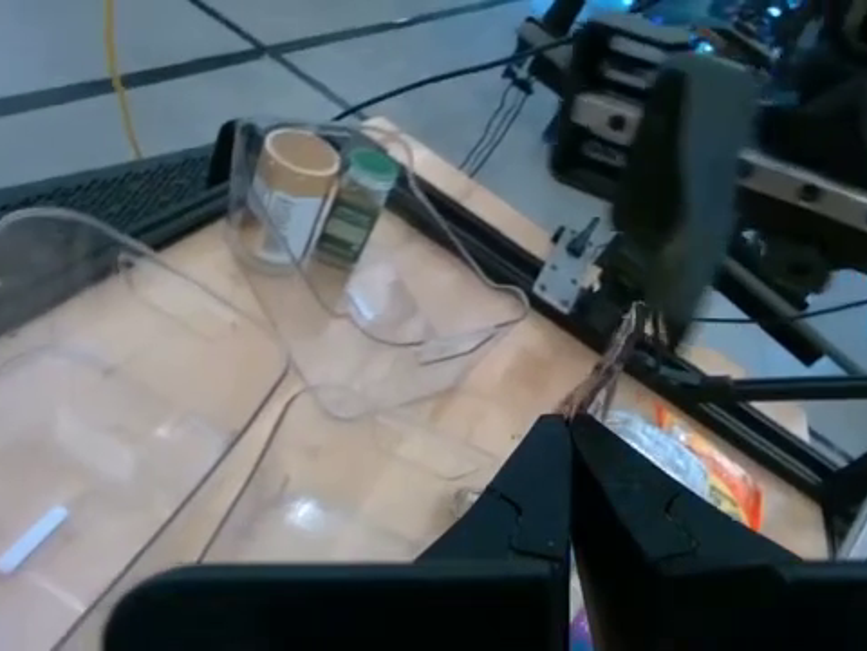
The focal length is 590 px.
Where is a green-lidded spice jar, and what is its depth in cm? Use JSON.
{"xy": [369, 174], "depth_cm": 49.7}
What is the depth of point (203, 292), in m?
0.468
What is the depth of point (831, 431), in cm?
269.1
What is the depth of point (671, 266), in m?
0.131
